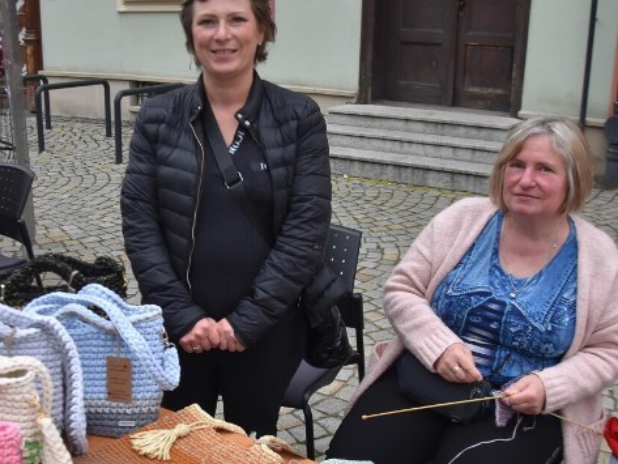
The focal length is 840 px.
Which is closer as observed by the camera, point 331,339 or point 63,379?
point 63,379

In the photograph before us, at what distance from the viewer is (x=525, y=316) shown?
97.1 inches

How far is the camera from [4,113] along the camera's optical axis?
6997 millimetres

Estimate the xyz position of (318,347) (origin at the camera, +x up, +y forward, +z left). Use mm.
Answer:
(-378, 2741, -29)

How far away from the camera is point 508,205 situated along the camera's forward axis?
8.37ft

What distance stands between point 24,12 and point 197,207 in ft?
35.9

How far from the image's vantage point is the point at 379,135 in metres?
8.68

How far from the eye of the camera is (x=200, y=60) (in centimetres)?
244

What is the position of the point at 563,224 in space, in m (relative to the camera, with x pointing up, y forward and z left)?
(0.02, 2.58, -0.76)

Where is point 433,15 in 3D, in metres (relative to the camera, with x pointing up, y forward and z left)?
(2.30, 9.15, -1.31)

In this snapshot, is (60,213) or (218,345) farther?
(60,213)

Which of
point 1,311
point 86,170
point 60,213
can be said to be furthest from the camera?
point 86,170

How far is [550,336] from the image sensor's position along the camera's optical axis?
245 cm

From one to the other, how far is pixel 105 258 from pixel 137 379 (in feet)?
1.69

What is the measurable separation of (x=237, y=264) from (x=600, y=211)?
548 cm

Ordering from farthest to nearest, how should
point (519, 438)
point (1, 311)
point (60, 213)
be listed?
point (60, 213) > point (519, 438) > point (1, 311)

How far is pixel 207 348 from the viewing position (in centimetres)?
242

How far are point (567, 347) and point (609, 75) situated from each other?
6.08 metres

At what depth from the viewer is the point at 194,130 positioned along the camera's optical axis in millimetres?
2434

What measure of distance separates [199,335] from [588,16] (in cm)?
658

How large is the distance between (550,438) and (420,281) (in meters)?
0.60

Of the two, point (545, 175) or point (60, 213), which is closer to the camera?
point (545, 175)

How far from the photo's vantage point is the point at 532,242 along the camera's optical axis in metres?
2.58
